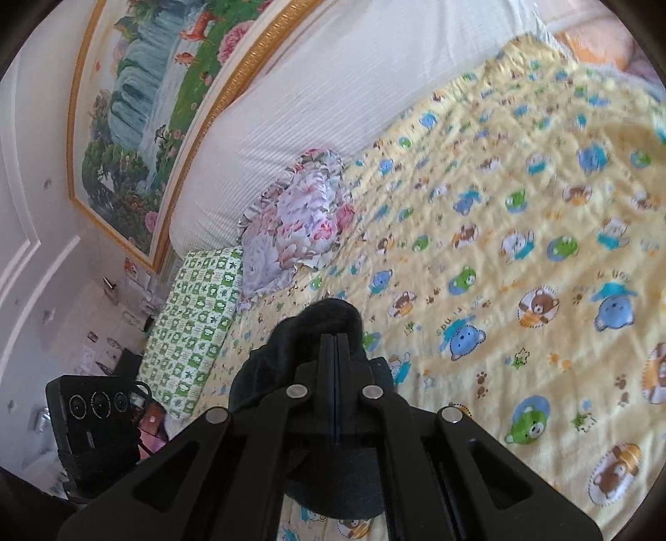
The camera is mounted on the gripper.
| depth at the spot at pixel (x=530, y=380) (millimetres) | 102 |
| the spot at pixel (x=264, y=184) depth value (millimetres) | 659 |
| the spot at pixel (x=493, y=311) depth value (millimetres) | 155 |
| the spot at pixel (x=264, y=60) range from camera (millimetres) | 554 |
